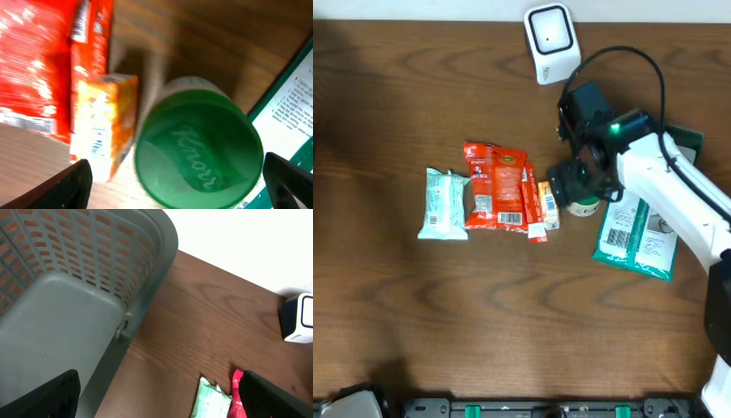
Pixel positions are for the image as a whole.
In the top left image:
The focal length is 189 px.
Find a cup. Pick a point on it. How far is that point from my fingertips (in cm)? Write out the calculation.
Where the fingertips would meet: pixel (172, 172), depth ≈ 9.5 cm
Cup: pixel (198, 152), depth ≈ 9.2 cm
Ahead = object depth - fingertip depth = 9.2 - 9.5 = -0.3 cm
Right of the fingertips ≈ 1.3 cm
Down from the fingertips ≈ -1.1 cm
Straight-line distance = sqrt(ahead^2 + right^2 + down^2) = sqrt((-0.3)^2 + 1.3^2 + (-1.1)^2) = 1.7 cm
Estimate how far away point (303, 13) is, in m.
0.150
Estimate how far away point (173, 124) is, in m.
0.090
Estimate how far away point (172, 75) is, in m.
0.166
